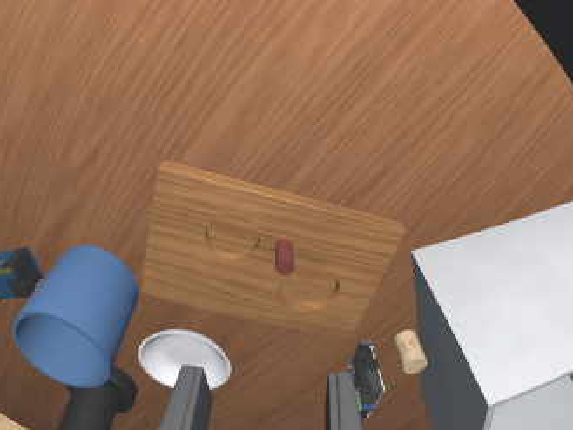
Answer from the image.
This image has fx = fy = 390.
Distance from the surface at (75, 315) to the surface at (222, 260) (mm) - 122 mm
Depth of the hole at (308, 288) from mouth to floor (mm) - 11 mm
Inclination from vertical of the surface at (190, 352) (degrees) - 90 deg
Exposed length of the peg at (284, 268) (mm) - 29 mm
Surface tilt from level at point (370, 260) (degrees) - 0 deg
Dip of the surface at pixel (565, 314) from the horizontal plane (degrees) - 90 deg
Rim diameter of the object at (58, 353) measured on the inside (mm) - 79 mm
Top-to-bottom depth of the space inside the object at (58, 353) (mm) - 86 mm
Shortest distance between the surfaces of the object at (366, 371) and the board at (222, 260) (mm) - 23 mm
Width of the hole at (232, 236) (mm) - 42 mm
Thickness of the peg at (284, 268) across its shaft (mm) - 14 mm
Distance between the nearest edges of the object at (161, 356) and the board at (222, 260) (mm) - 28 mm
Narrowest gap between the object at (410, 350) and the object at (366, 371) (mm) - 24 mm
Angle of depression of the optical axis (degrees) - 62 deg
